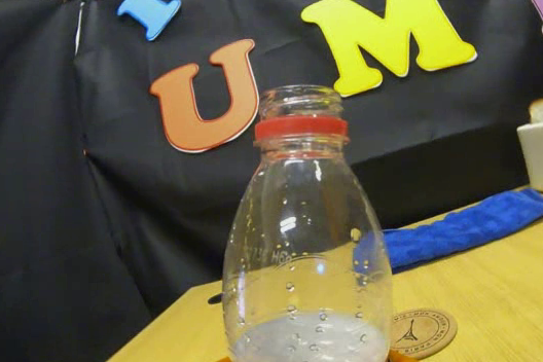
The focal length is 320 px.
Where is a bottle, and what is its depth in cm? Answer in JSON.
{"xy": [306, 274], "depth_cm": 9.1}
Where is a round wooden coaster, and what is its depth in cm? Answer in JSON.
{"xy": [422, 325], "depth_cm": 28.5}
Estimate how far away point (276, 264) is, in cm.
9.2
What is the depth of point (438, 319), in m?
0.28
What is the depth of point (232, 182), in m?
0.66
